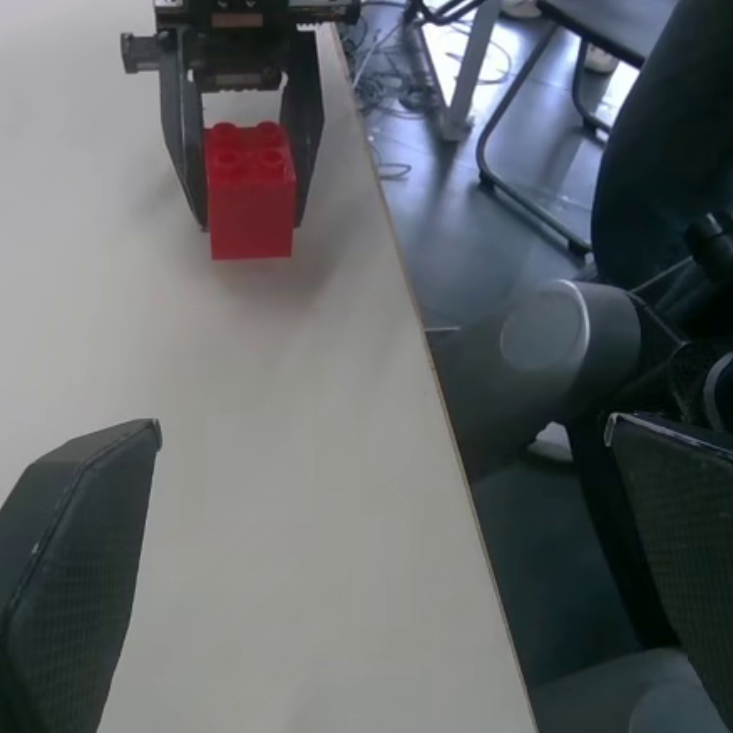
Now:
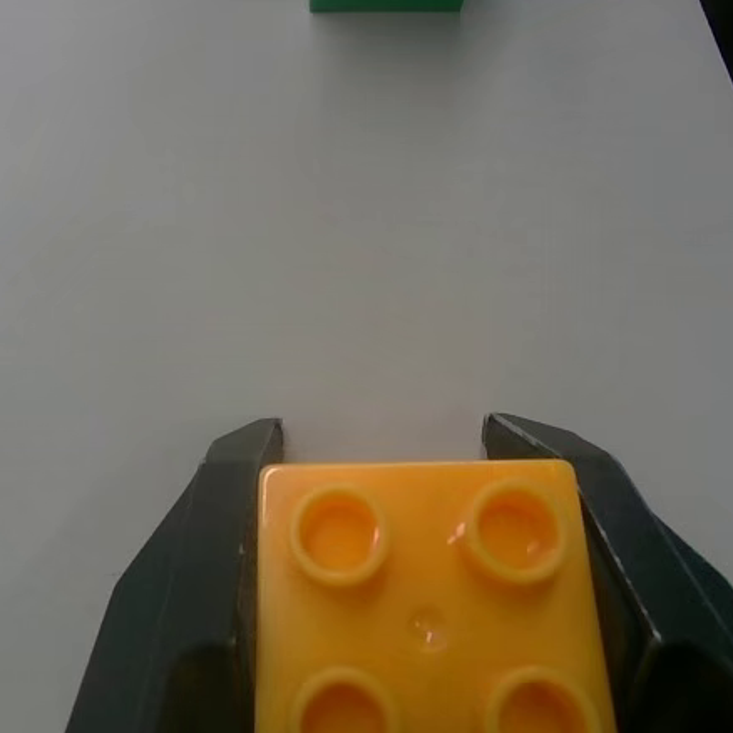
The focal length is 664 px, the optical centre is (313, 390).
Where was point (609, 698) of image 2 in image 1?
on the gripper
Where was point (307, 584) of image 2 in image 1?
out of view
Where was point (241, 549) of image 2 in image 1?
on the gripper
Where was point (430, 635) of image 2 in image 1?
out of view
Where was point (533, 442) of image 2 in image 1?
on the gripper
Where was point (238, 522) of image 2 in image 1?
on the gripper
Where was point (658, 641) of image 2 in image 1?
on the gripper
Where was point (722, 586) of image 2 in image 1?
on the gripper
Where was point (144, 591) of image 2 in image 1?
on the gripper
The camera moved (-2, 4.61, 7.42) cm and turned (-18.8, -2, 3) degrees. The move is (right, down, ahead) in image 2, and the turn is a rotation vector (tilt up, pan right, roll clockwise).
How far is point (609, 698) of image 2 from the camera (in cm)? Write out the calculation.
Same point in image 1: it moves with the camera, so can't triangulate
Estimated depth ≈ 6.2 cm
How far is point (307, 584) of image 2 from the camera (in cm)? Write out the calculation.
Same point in image 1: out of view, so can't triangulate
Estimated depth ≈ 6.6 cm
